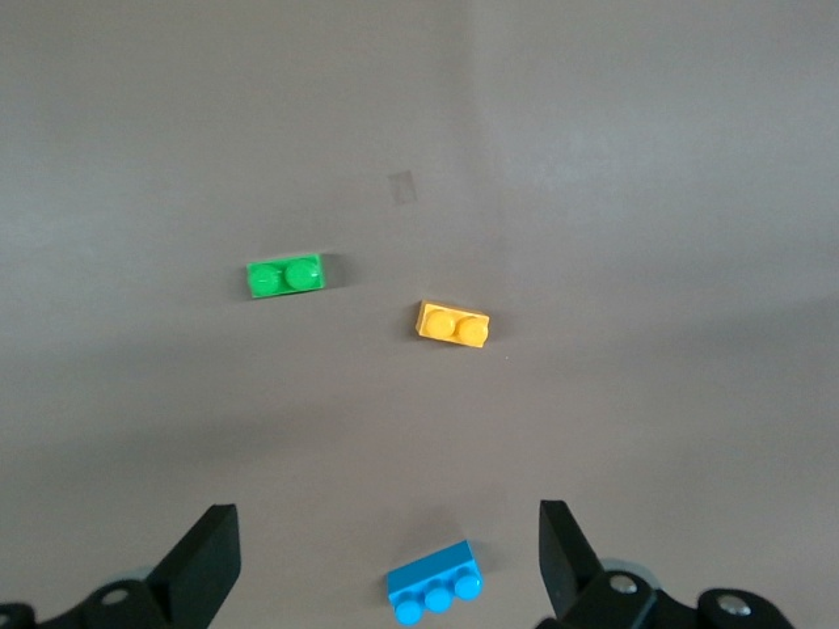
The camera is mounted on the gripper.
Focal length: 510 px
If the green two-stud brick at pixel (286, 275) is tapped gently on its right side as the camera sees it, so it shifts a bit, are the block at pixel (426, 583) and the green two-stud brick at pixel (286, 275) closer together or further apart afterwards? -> further apart
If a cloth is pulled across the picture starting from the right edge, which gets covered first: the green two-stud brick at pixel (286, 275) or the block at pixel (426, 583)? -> the block
